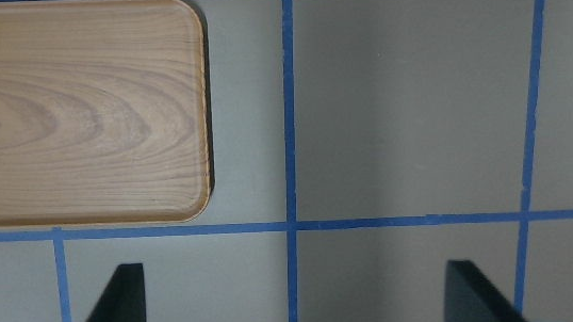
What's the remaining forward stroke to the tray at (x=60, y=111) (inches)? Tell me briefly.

Around 12.9 in forward.

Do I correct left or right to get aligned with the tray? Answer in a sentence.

It's left for the tray.

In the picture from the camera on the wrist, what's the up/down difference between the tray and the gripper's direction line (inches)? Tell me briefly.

Looks like 0.2 in up.

